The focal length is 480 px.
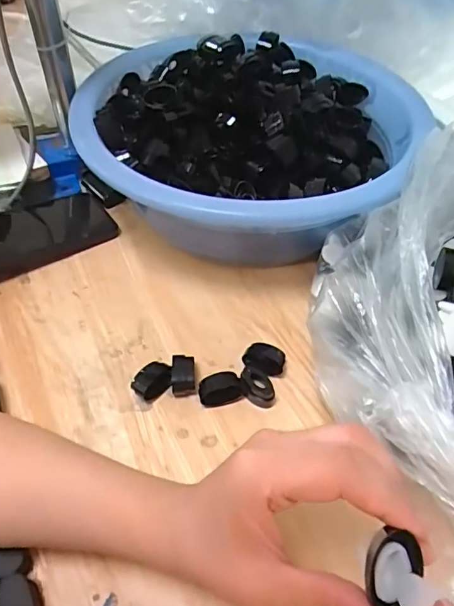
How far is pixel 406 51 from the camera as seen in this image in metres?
0.55

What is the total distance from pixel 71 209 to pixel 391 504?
529 millimetres

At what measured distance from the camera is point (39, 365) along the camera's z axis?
392 mm

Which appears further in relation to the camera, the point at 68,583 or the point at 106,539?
the point at 68,583

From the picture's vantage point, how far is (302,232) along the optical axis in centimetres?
42.2

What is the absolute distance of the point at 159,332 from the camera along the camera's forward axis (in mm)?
420

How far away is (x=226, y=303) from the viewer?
45.2cm

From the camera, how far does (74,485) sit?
256mm

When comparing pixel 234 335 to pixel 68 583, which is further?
pixel 234 335

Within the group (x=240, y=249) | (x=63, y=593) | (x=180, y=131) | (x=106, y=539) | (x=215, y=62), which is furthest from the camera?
(x=215, y=62)

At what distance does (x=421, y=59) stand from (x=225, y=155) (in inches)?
10.31

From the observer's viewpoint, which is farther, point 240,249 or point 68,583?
point 240,249

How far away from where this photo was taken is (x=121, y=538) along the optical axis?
242 mm

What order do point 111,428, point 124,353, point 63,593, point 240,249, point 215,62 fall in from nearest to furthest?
point 63,593
point 111,428
point 124,353
point 240,249
point 215,62

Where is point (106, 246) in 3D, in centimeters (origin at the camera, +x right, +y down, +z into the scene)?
(-12.5, -5.8, 49.6)

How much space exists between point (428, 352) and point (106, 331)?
0.27 m

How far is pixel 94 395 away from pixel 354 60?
50.7 centimetres

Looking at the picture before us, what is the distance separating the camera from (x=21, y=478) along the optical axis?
0.26 meters

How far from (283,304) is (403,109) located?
0.25 metres

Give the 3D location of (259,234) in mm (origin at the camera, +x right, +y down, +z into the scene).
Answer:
(28, -60, 413)

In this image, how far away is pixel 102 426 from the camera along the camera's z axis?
0.36 metres

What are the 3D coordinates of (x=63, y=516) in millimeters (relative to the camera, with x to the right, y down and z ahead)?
(-85, 112, 250)

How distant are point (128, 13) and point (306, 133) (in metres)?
0.30
